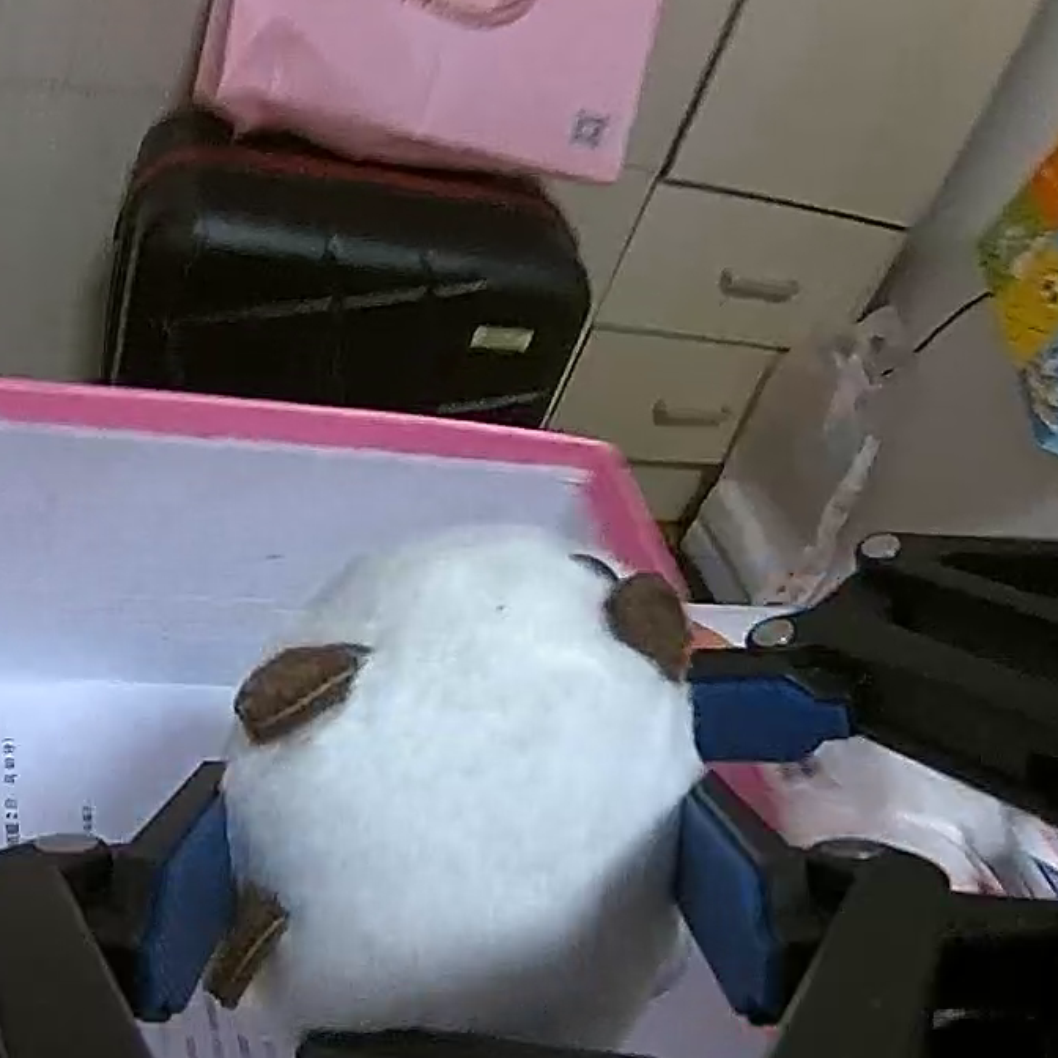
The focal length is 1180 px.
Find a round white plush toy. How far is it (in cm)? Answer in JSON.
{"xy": [466, 765], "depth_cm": 13.6}
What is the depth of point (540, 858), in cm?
13.4
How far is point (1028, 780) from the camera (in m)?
0.153
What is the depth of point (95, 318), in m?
1.060
